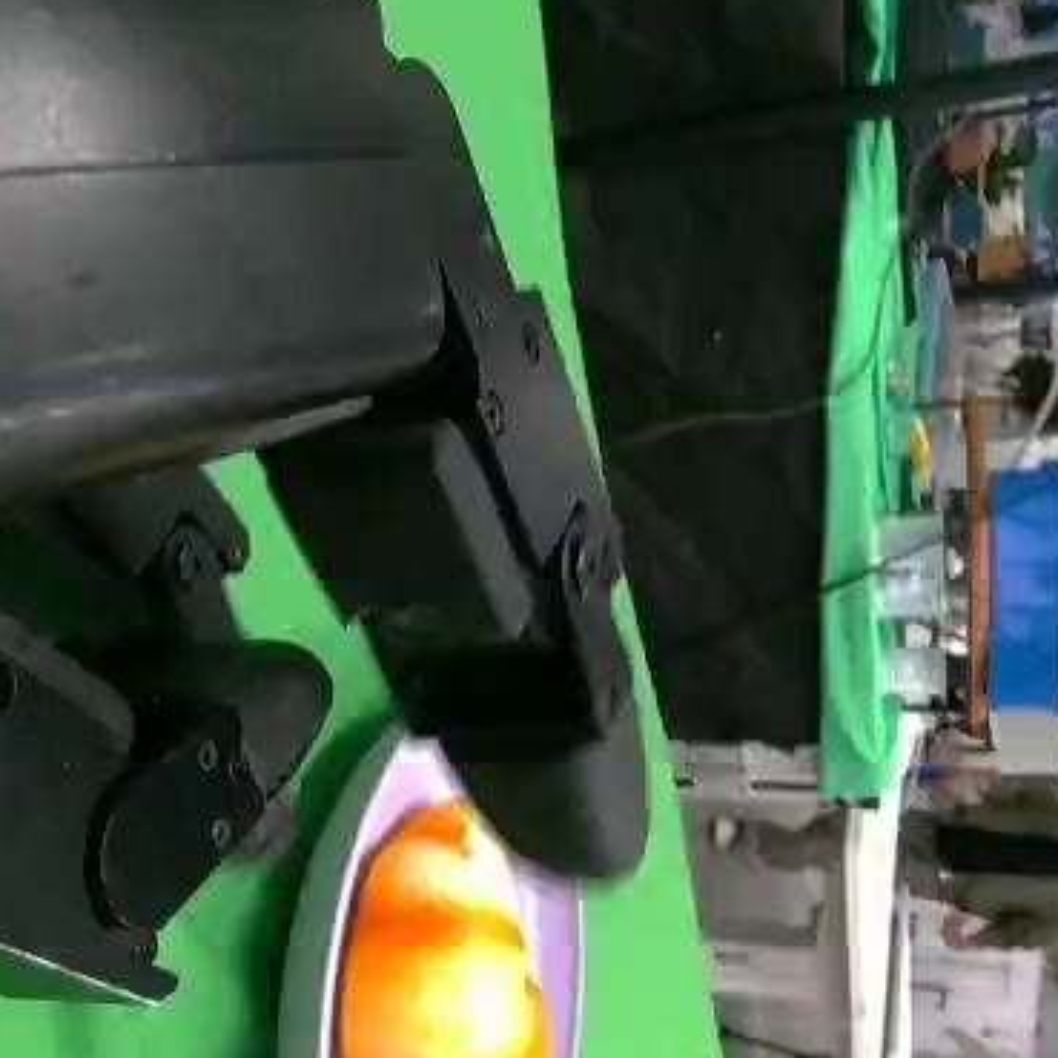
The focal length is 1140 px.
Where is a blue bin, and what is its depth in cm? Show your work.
Location: (1033, 514)
Edges: (1027, 706), (1032, 468)
Span in pixels = sqrt((1032 - 1027)**2 + (706 - 468)**2) = 238 px
Physical span ~ 23.7 cm
Depth = focal length * physical span / span in pixels = 1140 * 23.7 / 238 = 113.5 cm
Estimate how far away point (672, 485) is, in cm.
101.5
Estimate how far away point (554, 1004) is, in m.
0.42
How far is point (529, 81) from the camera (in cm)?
47.0
